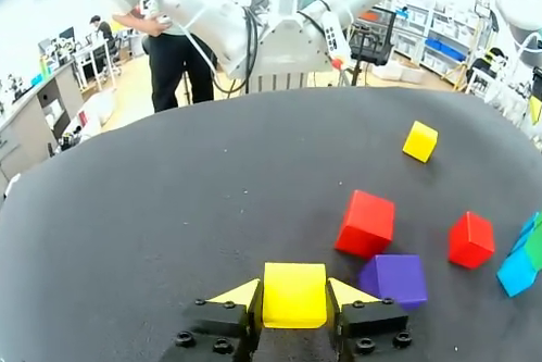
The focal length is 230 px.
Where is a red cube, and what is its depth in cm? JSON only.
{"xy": [366, 233], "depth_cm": 13.1}
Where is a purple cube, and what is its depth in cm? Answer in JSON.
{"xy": [395, 277], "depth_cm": 11.0}
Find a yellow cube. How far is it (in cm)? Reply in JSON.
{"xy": [421, 140], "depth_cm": 21.6}
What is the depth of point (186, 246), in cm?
14.4
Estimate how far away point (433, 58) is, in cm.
334.8
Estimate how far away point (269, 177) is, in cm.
19.2
